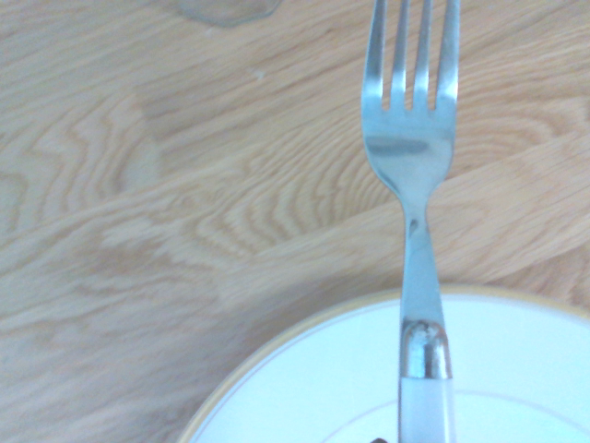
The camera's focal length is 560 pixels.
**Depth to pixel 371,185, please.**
25.1 centimeters.

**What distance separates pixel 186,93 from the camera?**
26.3 centimeters.

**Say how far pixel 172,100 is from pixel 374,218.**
10.9 centimeters.

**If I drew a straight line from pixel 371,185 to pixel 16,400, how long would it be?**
17.5 centimeters.

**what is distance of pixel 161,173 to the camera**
25.4 centimeters.

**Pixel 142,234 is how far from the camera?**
24.7 centimeters.

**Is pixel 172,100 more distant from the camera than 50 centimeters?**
No.

